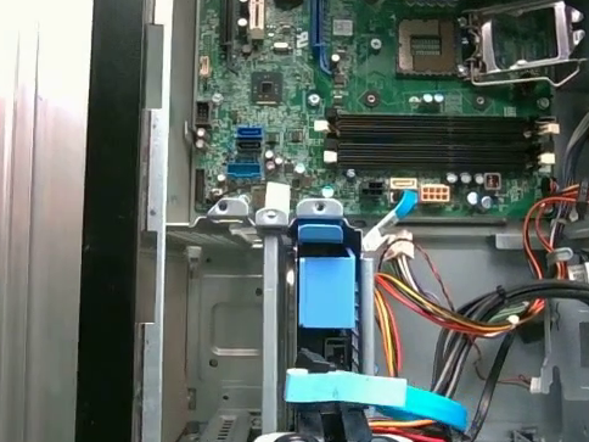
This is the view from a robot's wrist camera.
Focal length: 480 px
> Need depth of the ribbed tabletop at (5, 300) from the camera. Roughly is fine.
Roughly 34 centimetres.
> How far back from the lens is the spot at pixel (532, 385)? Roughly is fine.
31 centimetres from the camera.
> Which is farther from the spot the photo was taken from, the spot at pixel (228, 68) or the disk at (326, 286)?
Probably the spot at pixel (228, 68).
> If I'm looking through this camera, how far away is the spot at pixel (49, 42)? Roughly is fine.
36 centimetres or so.
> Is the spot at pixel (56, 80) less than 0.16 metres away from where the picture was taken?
no
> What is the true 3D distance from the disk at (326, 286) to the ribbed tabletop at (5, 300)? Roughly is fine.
Roughly 27 centimetres in a straight line.
